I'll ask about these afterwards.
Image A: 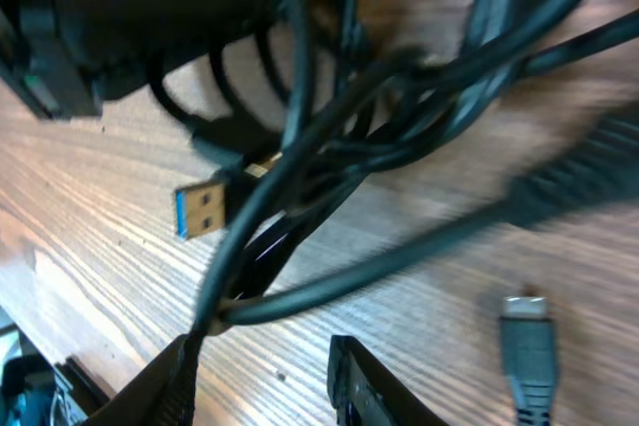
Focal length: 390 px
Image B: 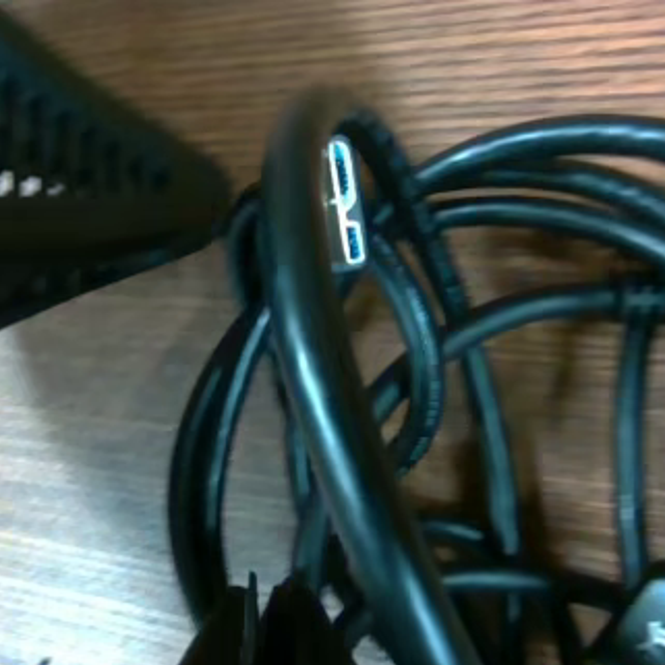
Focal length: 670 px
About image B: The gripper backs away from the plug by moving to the left.
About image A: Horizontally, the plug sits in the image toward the right.
